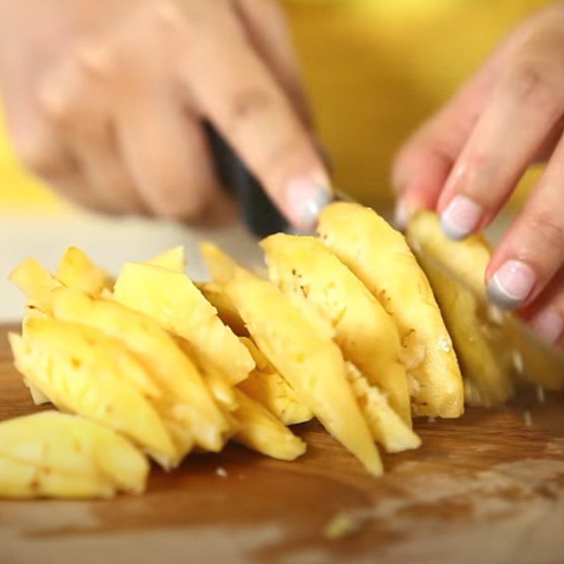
Estimate the actual length of the cut fruit piece at (398, 301).
Answer: 5.8 centimetres
Find the real distance, not the image one, between the cut fruit piece at (398, 301) and the black knife handle at (244, 188).
Answer: 13.8 centimetres
The black knife handle is how far from the camera?
Answer: 46.5 centimetres
